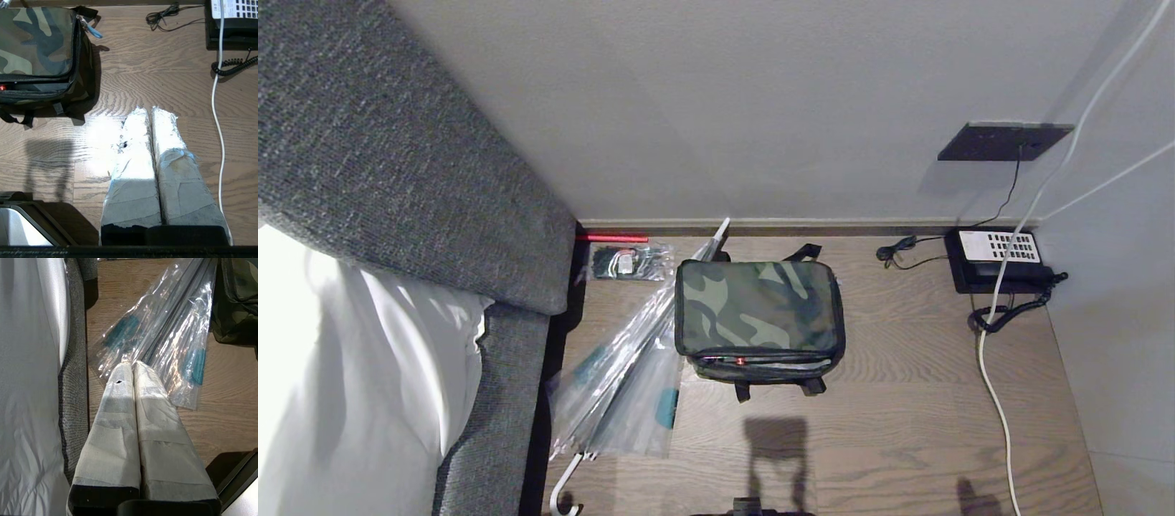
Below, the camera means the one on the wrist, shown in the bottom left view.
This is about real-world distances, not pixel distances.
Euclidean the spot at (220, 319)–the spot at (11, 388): 57.1cm.
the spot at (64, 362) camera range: 37.3cm.
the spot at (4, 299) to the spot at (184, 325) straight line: 52.4cm.
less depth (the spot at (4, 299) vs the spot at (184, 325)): The spot at (4, 299).
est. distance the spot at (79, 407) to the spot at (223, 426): 39.3cm.
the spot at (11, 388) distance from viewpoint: 19.7cm.
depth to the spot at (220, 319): 65.7cm.
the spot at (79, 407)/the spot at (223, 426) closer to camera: The spot at (79, 407).
